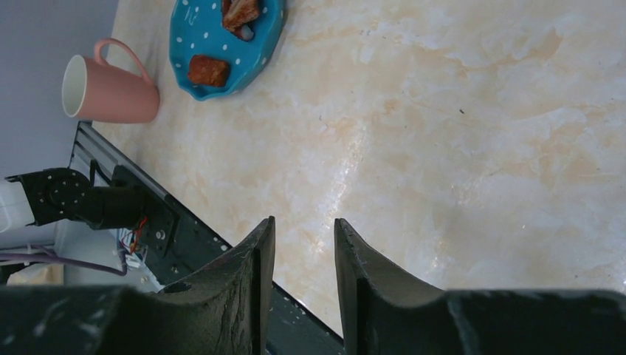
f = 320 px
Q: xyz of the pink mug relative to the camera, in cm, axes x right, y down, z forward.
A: [-27.0, -11.1, 42.0]
